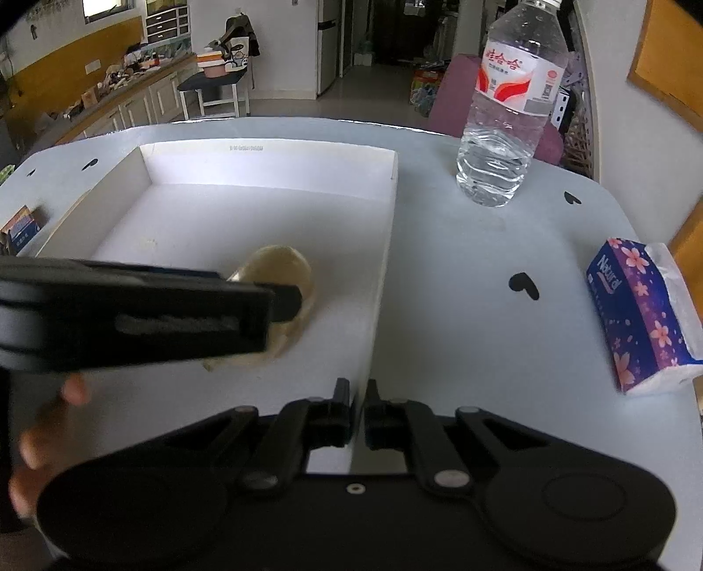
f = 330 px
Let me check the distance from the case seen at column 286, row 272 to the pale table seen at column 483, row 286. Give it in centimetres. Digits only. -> 14.4
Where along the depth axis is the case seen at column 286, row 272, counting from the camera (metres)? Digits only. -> 0.177
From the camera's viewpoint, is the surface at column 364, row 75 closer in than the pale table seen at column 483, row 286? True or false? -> False
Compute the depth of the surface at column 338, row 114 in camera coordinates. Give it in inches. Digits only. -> 83.0
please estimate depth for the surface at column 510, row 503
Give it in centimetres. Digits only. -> 4.5
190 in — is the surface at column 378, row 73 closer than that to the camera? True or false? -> True
